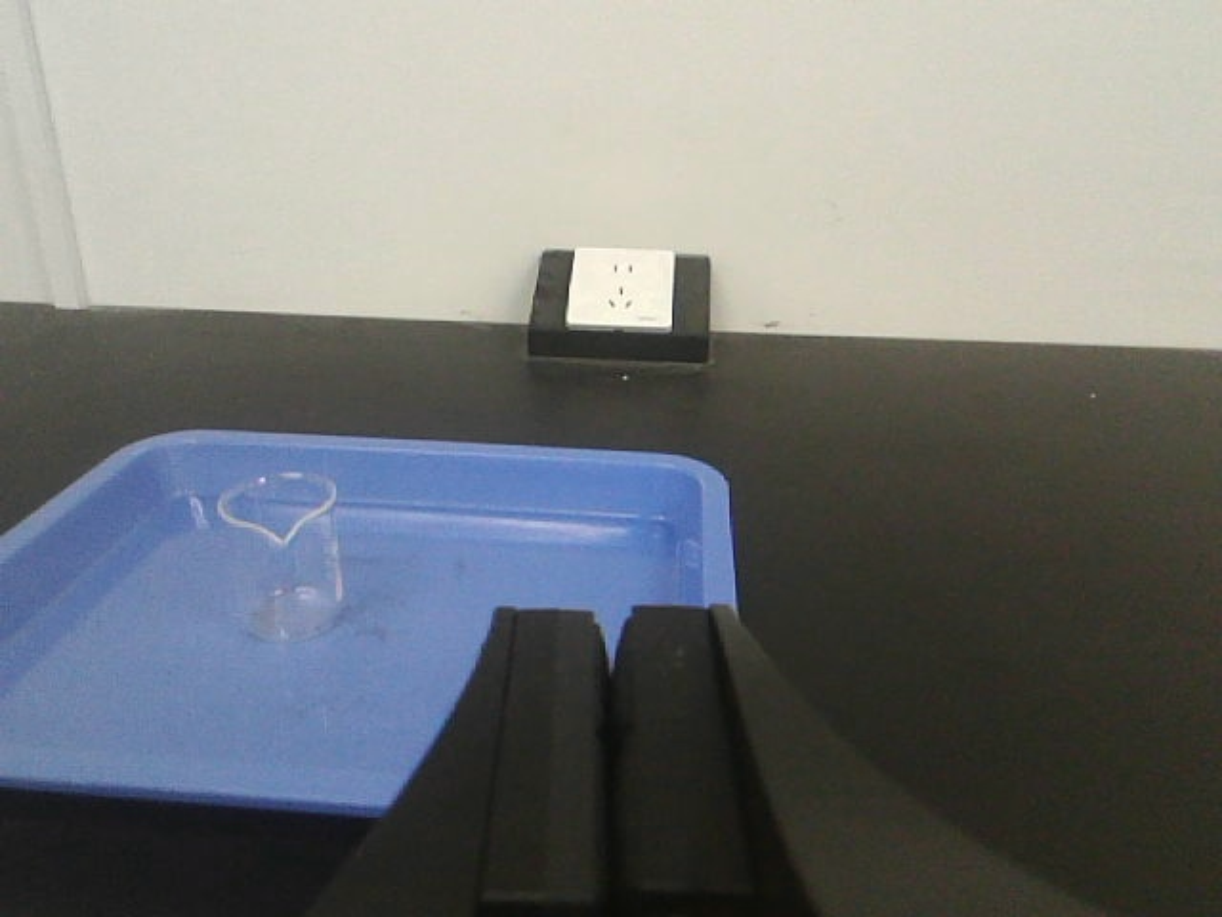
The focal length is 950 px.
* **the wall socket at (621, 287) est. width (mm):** 86
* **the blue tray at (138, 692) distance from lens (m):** 0.389
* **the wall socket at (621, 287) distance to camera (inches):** 30.9
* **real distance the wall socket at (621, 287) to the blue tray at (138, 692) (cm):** 49.8
